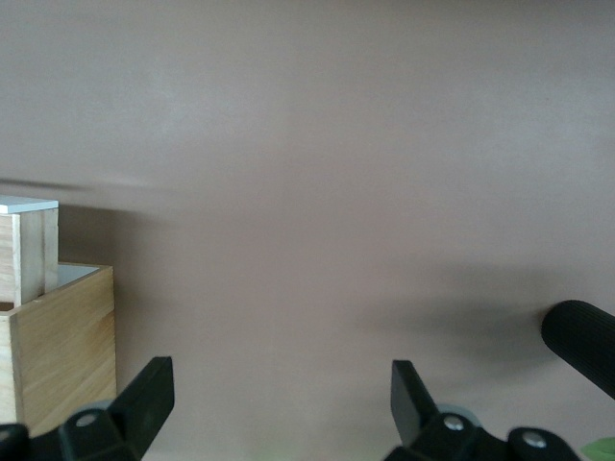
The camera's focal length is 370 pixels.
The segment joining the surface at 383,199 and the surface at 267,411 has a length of 41.2 cm.
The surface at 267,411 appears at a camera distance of 63.9 cm.
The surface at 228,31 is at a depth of 52.7 cm.
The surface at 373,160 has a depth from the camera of 55.7 cm.
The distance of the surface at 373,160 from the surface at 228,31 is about 27.9 cm.
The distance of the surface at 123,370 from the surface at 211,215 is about 31.6 cm.
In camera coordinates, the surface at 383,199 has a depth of 56.7 cm.
